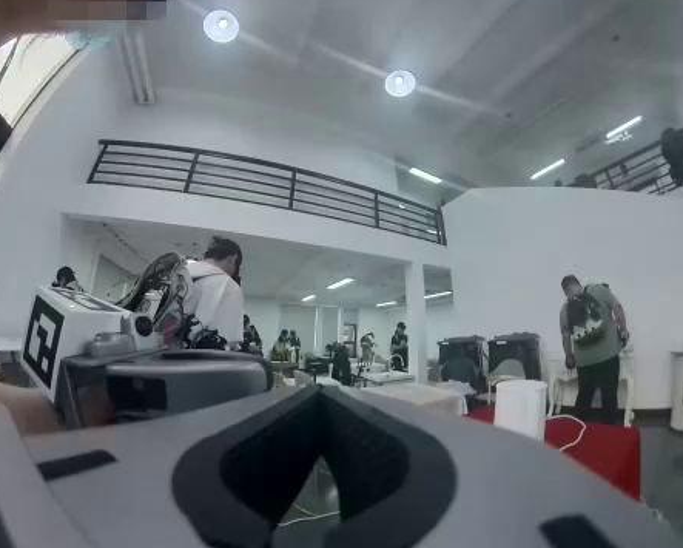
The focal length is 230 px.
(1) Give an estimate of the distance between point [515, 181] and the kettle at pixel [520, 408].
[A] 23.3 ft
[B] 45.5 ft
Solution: A
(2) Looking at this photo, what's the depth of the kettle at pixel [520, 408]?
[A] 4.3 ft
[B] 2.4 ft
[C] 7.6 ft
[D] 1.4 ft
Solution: D
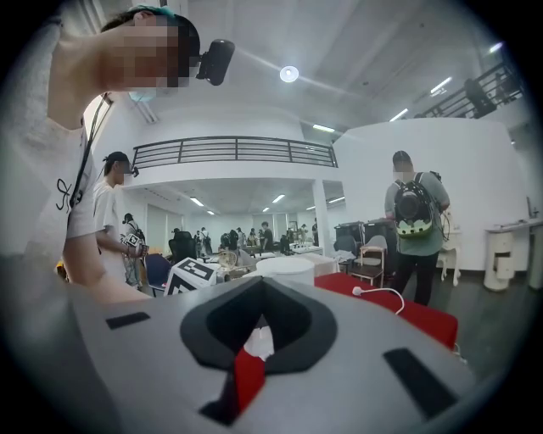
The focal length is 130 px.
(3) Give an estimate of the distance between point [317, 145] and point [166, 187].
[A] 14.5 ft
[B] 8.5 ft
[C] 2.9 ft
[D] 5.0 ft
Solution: A
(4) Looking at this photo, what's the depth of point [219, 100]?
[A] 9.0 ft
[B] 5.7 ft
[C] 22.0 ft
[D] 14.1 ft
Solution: A
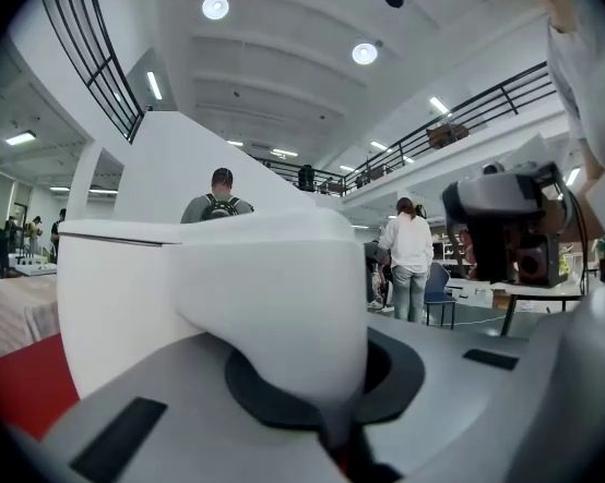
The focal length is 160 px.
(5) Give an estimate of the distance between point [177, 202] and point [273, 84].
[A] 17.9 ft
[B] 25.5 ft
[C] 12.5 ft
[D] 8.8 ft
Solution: C
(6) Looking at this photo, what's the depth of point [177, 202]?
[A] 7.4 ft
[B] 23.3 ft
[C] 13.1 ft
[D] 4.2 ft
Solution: A
